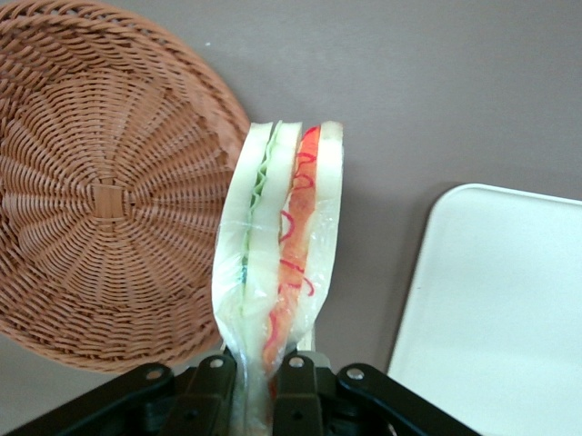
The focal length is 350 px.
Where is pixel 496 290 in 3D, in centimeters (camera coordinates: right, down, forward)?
(18.6, 6.2, 32.1)

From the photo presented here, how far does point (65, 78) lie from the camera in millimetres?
289

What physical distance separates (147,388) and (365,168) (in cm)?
24.6

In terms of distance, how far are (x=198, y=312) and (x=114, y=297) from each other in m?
0.090

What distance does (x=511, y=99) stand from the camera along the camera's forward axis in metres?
0.284

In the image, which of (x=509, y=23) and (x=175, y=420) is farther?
(x=509, y=23)

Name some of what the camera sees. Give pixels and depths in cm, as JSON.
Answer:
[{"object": "sandwich", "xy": [280, 244], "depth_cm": 13.6}, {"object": "cream tray", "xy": [496, 309], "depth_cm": 32.6}, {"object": "reddish-brown wicker basket", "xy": [99, 191], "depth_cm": 30.9}]

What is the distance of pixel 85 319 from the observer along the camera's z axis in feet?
1.086

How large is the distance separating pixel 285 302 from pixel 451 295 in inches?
9.81

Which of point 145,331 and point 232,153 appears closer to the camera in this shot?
point 232,153

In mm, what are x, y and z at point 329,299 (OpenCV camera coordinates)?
(34, 73, 335)

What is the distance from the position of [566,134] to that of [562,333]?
18.3 centimetres

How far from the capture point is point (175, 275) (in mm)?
326

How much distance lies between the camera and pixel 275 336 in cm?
12.5

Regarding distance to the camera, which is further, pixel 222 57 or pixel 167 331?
pixel 167 331

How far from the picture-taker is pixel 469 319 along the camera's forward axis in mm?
330

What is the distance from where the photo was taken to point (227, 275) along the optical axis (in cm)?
13.6

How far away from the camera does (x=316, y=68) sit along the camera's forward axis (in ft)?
0.943
